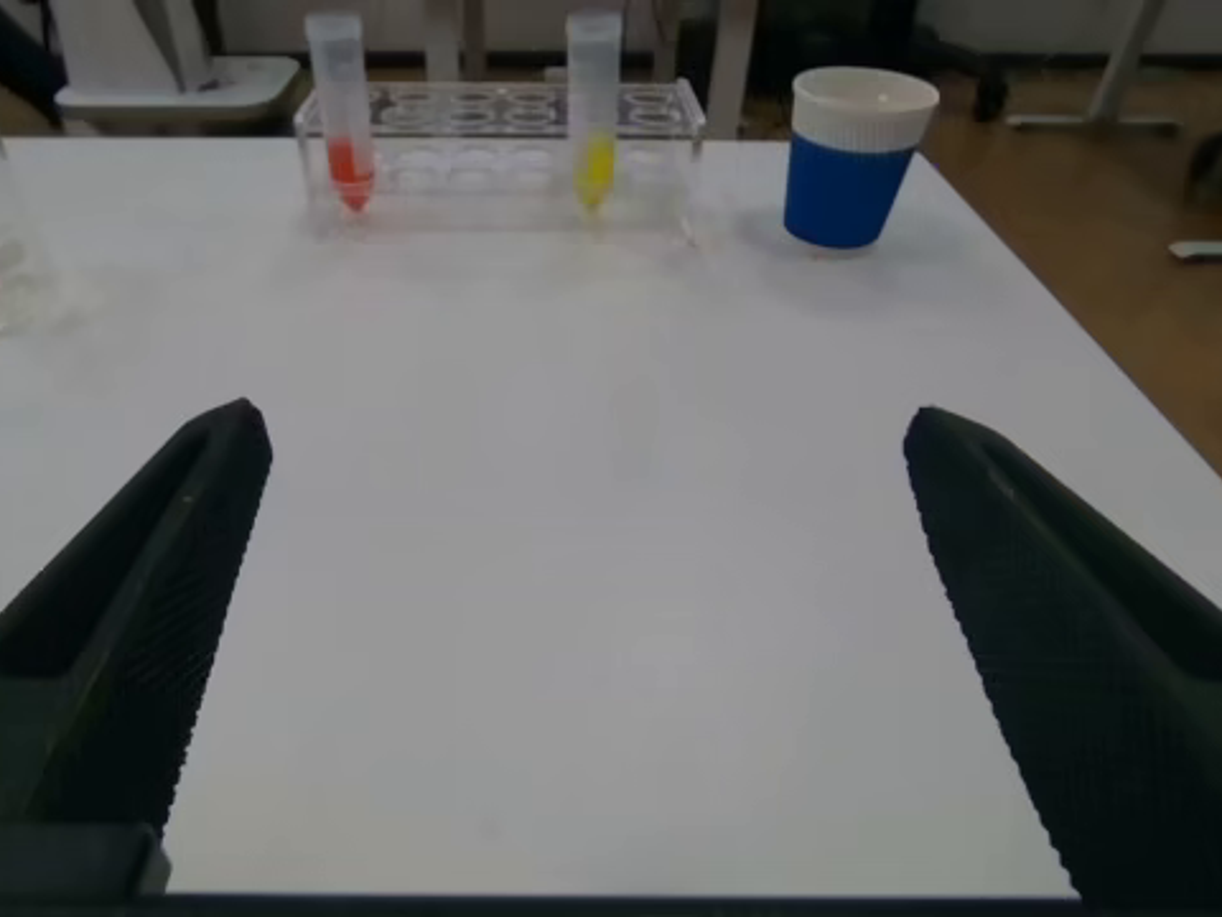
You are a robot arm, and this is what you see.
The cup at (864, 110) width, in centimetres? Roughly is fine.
That'd be about 7 cm.
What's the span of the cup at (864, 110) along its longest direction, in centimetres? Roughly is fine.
I make the cup at (864, 110) about 10 cm.
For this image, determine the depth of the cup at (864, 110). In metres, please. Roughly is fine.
0.44 m or so.
